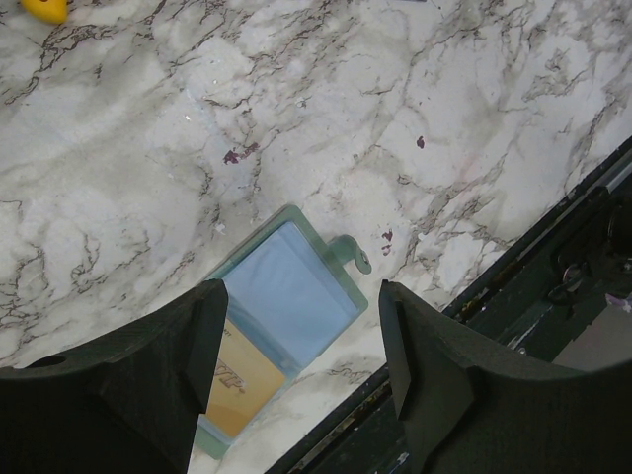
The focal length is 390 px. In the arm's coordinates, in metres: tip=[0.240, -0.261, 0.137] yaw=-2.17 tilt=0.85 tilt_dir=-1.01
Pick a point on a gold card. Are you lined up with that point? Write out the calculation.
Gold card: pixel (247, 379)
Where the gripper would land if lowered vertically: (234, 251)
Gap right in the picture ≈ 0.005 m
Gap up in the picture ≈ -0.090 m
Picture right, in the arm's axes = (cos(yaw), sin(yaw)) = (cos(-2.17), sin(-2.17)) = (-0.564, -0.826)
Picture up, in the arm's axes = (-sin(yaw), cos(yaw)) = (0.826, -0.564)
Move = gap right * picture right + gap up * picture up = 0.005 * (-0.564, -0.826) + (-0.090) * (0.826, -0.564) = (-0.077, 0.047) m
New position = tip + move = (0.240, -0.261) + (-0.077, 0.047) = (0.163, -0.214) m
Length of the move = sqrt((-0.077)^2 + 0.047^2) = 0.090 m
Lined up (within 0.02 m)? 0.090 >= 0.02, so no
